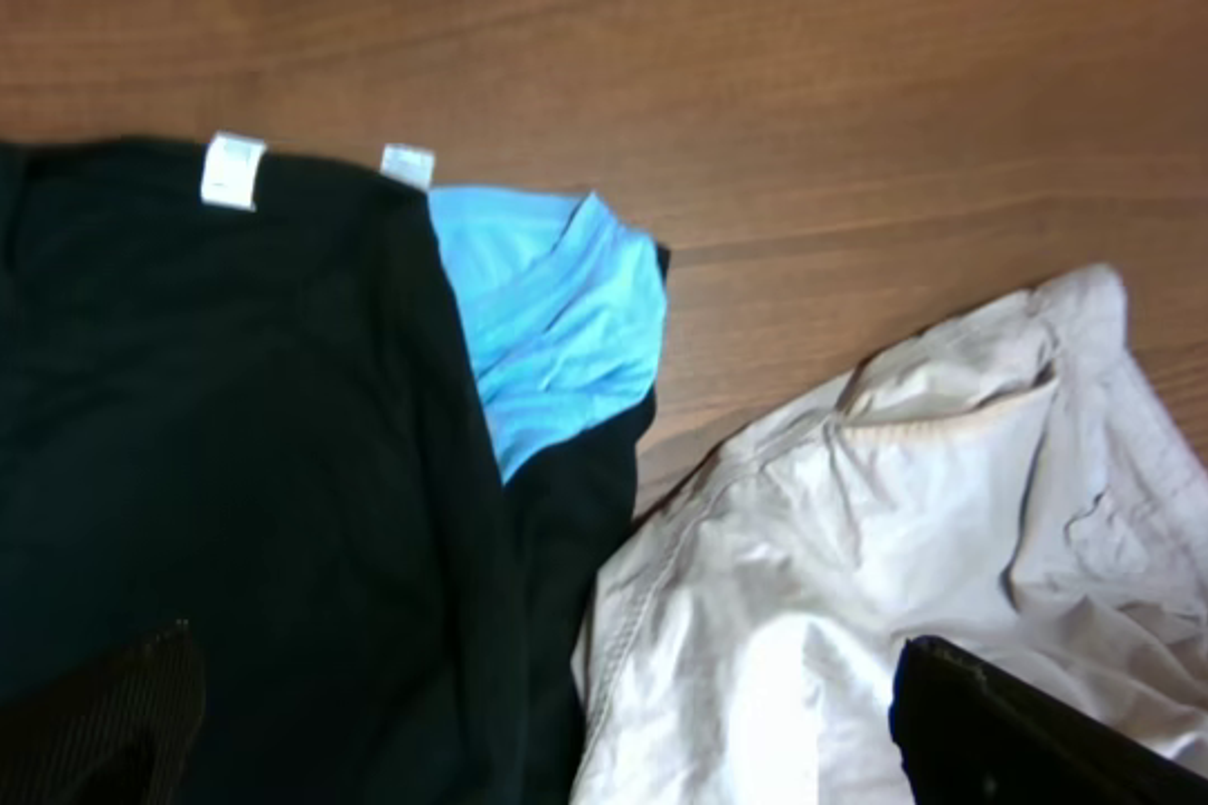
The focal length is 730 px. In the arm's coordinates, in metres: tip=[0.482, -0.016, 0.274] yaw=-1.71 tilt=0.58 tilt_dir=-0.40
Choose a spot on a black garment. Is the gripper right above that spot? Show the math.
Black garment: at (159, 425)
Going straight down, the gripper lands at: (461, 528)
Gap right in the image ≈ -0.136 m
Gap up in the image ≈ 0.044 m
Image right, in the arm's axes = (cos(yaw), sin(yaw)) = (cos(-1.71), sin(-1.71)) = (-0.139, -0.990)
Image up, in the arm's axes = (-sin(yaw), cos(yaw)) = (0.990, -0.139)
Move = gap right · image right + gap up · image up = -0.136 · (-0.139, -0.990) + 0.044 · (0.990, -0.139) = (0.062, 0.129) m
Goal = tip + move = (0.482, -0.016) + (0.062, 0.129) = (0.544, 0.113) m
Length of the move = √(0.062² + 0.129²) = 0.143 m
Lined up (within 0.02 m)? 0.143 ≥ 0.02, so no
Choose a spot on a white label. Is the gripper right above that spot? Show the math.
White label: at (233, 153)
Going straight down, the gripper lands at: (461, 528)
Gap right in the image ≈ -0.117 m
Gap up in the image ≈ 0.184 m
Image right, in the arm's axes = (cos(yaw), sin(yaw)) = (cos(-1.71), sin(-1.71)) = (-0.139, -0.990)
Image up, in the arm's axes = (-sin(yaw), cos(yaw)) = (0.990, -0.139)
Move = gap right · image right + gap up · image up = -0.117 · (-0.139, -0.990) + 0.184 · (0.990, -0.139) = (0.198, 0.090) m
Goal = tip + move = (0.482, -0.016) + (0.198, 0.090) = (0.680, 0.074) m
Length of the move = √(0.198² + 0.090²) = 0.217 m
Lined up (within 0.02 m)? 0.217 ≥ 0.02, so no
